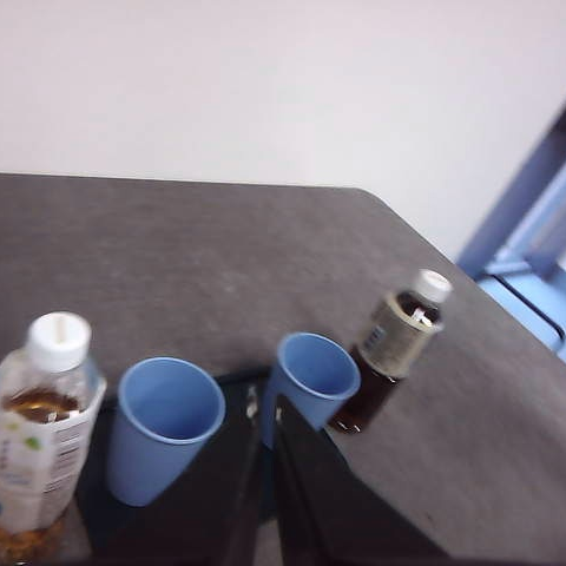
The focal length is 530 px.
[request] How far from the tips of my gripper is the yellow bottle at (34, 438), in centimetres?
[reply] 23
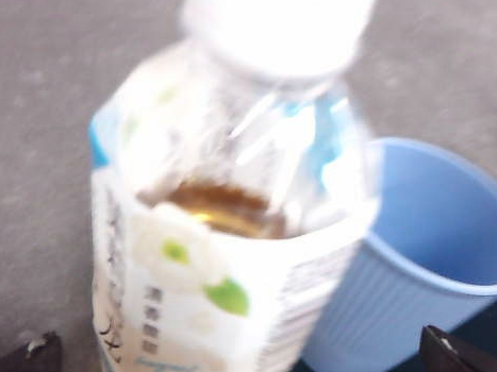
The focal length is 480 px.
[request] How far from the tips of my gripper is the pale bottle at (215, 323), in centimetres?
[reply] 2
